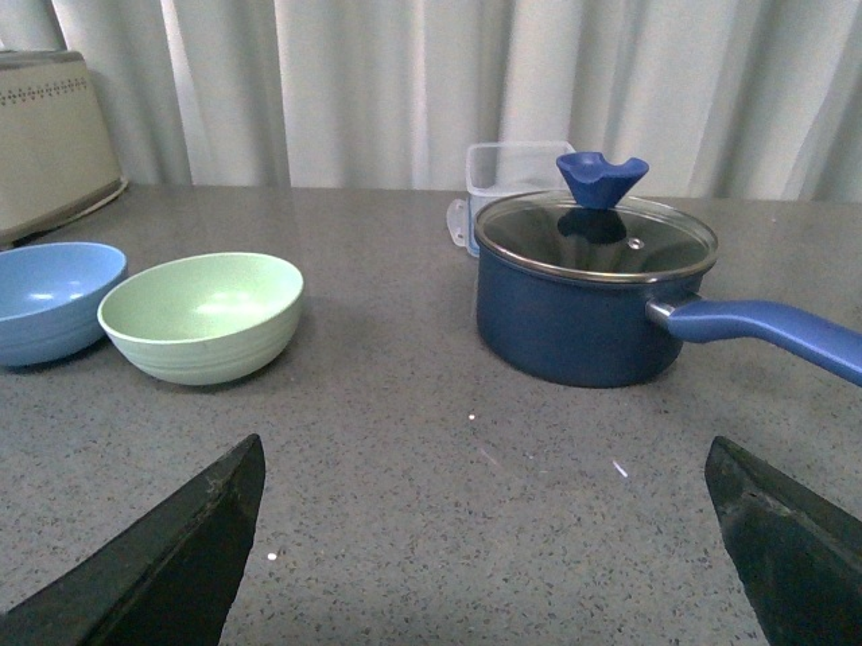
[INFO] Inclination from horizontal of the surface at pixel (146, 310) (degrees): 65
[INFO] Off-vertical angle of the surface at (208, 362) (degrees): 14
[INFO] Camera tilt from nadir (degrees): 60
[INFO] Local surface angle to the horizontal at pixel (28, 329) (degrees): 75
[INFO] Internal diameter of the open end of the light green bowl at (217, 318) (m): 0.128
